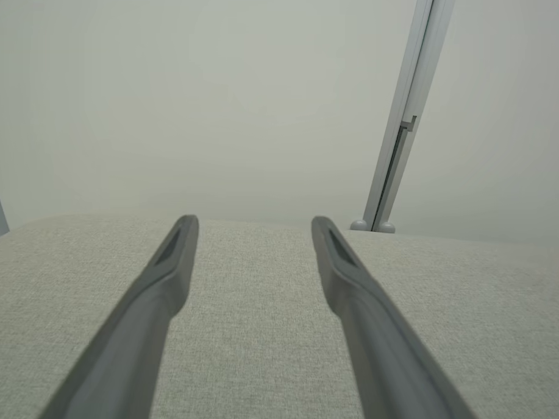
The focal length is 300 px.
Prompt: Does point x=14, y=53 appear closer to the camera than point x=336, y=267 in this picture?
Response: No.

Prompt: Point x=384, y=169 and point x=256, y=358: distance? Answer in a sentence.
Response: The segment joining point x=384, y=169 and point x=256, y=358 has a length of 58.2 centimeters.

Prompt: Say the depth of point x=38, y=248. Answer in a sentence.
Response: In camera coordinates, point x=38, y=248 has a depth of 34.1 centimeters.

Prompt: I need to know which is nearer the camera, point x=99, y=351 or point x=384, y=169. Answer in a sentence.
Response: Looking at point x=99, y=351 and point x=384, y=169, the camera sits closer to point x=99, y=351.

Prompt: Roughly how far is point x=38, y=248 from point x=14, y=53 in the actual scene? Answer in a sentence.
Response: Going straight from point x=38, y=248 to point x=14, y=53 covers 52.7 centimeters.

